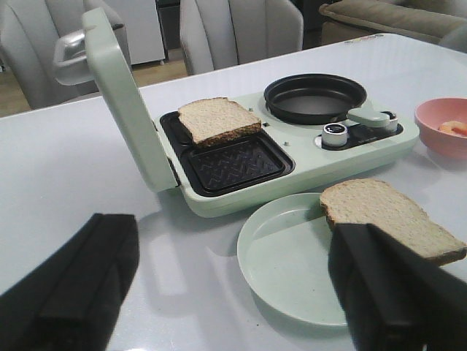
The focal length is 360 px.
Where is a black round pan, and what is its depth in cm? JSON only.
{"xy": [314, 98], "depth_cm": 63.2}
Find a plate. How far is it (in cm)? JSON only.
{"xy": [284, 239], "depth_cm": 42.6}
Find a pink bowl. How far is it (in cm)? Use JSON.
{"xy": [433, 112], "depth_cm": 58.2}
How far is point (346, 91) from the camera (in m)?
0.623
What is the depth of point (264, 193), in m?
0.442
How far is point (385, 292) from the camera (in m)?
0.079
